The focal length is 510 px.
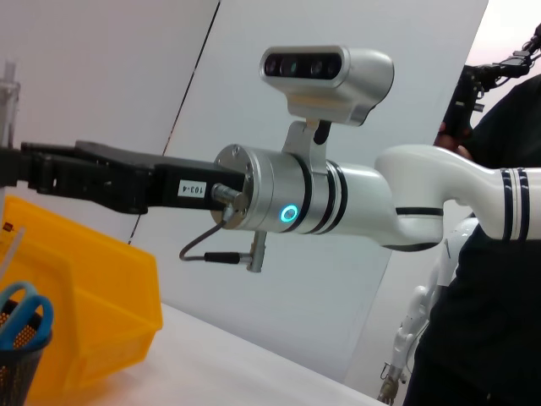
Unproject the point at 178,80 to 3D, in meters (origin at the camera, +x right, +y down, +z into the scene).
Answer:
(-0.134, -0.193, 0.802)

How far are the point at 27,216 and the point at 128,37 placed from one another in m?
0.255

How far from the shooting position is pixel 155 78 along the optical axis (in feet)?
2.421

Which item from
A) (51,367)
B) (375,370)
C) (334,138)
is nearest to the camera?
(51,367)

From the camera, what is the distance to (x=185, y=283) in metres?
0.834

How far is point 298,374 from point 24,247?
0.450 metres

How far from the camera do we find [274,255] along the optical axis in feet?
2.654

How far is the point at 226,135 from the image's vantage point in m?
0.830

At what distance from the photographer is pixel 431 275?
6.959 feet

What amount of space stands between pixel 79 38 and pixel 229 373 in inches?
16.64

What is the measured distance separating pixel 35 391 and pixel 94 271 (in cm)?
15.4

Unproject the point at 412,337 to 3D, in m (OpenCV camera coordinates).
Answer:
(0.627, 0.567, 2.208)

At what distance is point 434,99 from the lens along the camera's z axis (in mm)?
779

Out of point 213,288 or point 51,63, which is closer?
point 51,63

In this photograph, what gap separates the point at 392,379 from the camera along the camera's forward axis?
2.270 meters

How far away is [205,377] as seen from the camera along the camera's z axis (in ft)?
1.928

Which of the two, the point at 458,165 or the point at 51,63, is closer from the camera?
the point at 458,165

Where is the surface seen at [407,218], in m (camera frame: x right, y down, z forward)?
(0.122, 0.012, 0.443)

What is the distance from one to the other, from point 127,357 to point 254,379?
221 mm

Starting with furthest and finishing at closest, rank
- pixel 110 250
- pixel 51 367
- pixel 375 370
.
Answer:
pixel 375 370, pixel 110 250, pixel 51 367

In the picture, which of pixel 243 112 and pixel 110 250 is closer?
pixel 110 250

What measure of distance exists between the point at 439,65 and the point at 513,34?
6.363ft

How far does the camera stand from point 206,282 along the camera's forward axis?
827mm
